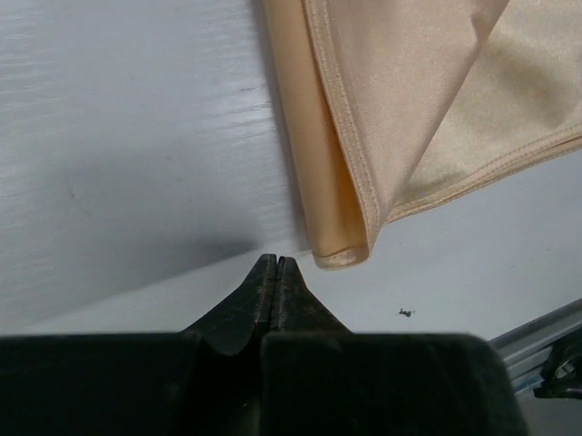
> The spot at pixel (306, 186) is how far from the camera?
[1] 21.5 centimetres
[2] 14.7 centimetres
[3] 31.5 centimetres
2
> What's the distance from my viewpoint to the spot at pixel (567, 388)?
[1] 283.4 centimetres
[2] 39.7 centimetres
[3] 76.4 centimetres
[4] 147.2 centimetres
2
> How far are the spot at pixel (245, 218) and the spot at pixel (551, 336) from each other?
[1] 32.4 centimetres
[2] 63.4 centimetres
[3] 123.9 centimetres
1
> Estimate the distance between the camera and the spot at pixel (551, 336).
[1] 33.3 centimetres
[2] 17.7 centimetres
1
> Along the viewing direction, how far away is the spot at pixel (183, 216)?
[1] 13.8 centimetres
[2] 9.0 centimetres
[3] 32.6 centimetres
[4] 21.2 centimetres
1
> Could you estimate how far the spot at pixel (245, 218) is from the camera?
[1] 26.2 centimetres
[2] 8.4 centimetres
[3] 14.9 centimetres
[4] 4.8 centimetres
3
